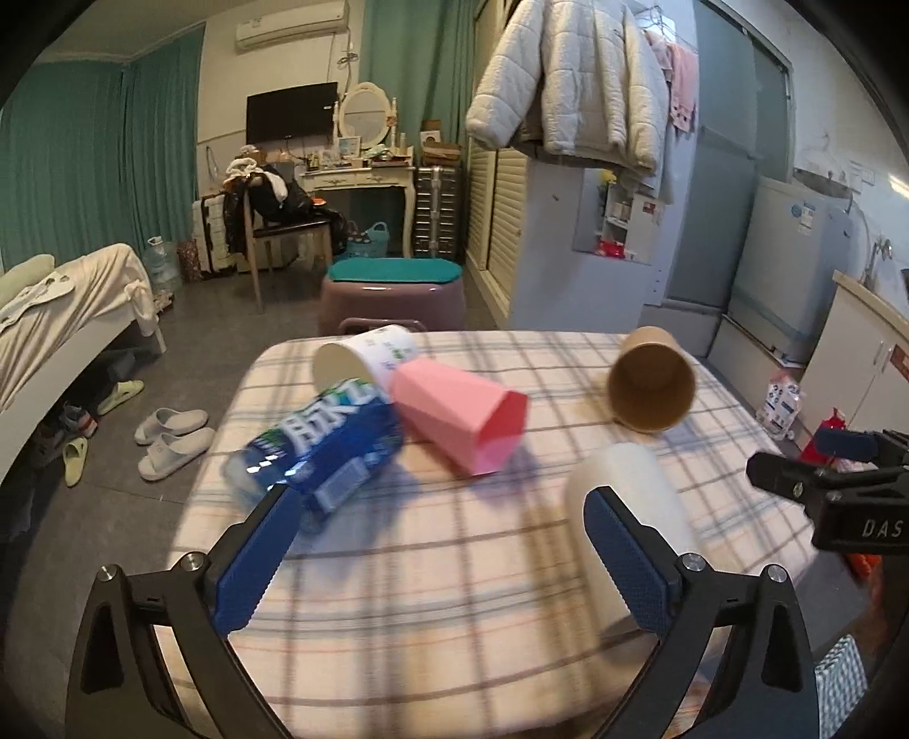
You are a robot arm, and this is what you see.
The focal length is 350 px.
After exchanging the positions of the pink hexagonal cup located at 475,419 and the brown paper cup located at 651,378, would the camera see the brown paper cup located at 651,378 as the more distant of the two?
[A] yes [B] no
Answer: B
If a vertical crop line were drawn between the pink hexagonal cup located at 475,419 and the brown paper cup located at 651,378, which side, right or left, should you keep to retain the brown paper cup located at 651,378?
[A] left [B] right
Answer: B
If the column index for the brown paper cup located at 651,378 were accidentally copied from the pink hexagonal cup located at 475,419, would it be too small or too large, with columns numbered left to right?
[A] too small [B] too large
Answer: A
